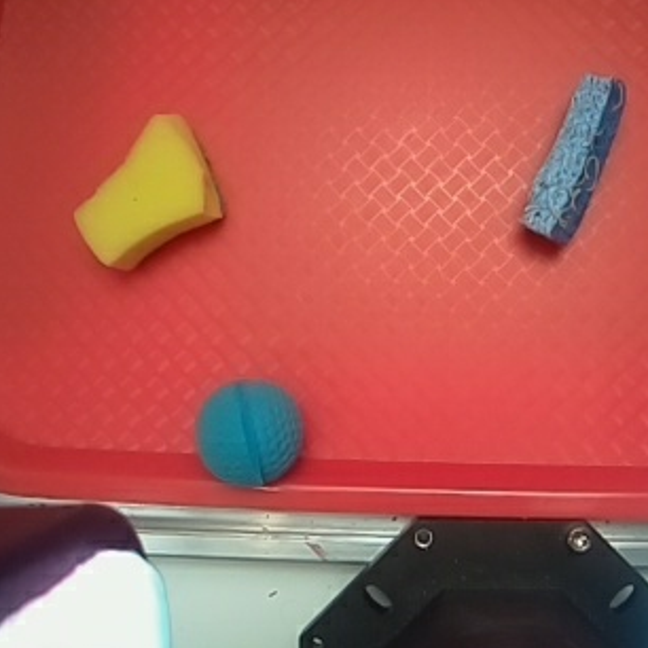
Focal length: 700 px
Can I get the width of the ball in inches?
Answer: 1.5 in
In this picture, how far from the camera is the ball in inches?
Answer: 9.9 in
